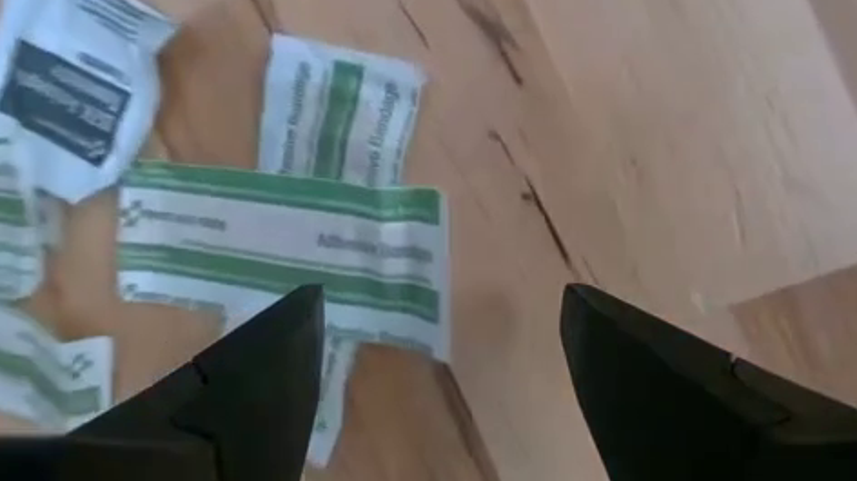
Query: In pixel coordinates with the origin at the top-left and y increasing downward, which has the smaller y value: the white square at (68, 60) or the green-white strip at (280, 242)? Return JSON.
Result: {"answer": "the white square"}
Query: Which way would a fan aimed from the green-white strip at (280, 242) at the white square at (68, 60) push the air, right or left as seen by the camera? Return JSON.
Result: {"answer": "left"}
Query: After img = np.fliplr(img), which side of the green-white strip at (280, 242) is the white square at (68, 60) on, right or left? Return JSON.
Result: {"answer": "right"}
